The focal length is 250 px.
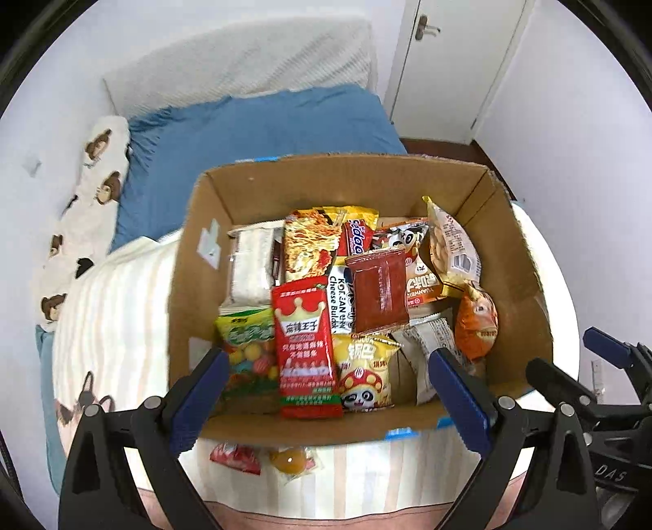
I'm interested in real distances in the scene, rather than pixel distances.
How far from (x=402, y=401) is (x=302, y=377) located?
106 mm

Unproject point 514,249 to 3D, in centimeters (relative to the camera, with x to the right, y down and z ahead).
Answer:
(19.4, -2.6, 20.3)

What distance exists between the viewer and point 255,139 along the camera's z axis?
83.2 centimetres

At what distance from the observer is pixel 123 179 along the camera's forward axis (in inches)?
27.75

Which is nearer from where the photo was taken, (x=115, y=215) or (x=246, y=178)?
(x=246, y=178)

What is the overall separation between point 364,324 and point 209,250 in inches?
6.72

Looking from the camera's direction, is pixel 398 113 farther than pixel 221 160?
Yes

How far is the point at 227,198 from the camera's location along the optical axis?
10.04 inches

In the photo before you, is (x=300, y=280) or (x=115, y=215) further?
(x=115, y=215)

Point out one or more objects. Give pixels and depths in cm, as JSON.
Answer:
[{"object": "box", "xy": [526, 285], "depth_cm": 18.8}]

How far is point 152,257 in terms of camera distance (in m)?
0.272

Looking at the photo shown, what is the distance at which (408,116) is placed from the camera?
4.347ft

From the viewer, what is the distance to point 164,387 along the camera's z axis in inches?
8.46

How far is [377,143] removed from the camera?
0.818m

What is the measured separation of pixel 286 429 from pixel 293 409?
0.114 ft

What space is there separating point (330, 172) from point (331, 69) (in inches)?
45.06

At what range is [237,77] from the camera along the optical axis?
2.899ft

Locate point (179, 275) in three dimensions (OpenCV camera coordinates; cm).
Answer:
(-12.1, 0.0, 18.6)
